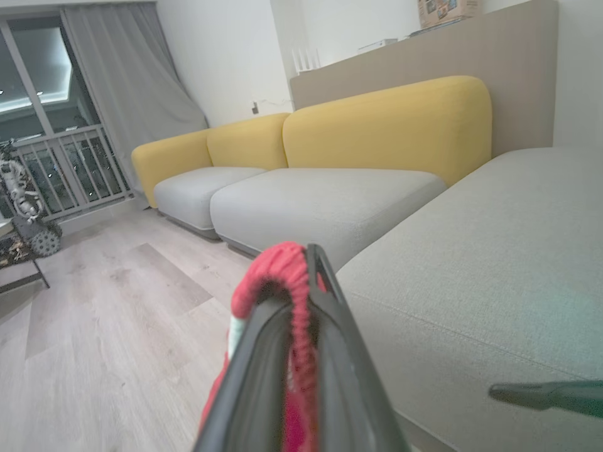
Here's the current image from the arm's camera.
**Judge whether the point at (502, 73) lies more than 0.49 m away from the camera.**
yes

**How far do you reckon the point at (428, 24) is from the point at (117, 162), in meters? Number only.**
3.47

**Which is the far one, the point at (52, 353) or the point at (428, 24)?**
point at (428, 24)

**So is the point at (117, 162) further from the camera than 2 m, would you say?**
yes

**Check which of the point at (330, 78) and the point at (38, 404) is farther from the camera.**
point at (330, 78)

